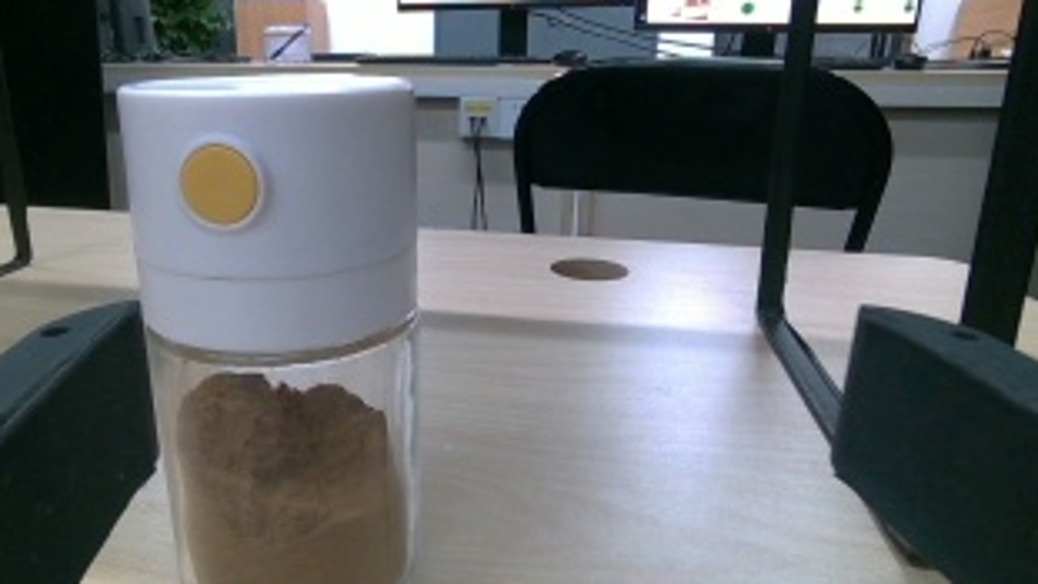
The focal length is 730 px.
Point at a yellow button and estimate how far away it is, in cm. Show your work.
Location: (218, 175)
Endpoints: (191, 156), (250, 215)
Size in the image = sqrt((250 - 191)^2 + (215 - 156)^2) = 83 px
True size ≈ 1.4 cm
Depth = focal length * true size / size in the image = 730 * 1.4 / 83 = 12.3 cm
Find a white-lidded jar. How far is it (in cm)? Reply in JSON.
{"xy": [272, 158], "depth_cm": 12.6}
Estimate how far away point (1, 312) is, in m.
0.395
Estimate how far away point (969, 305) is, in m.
0.180
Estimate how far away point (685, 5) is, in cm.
165.3
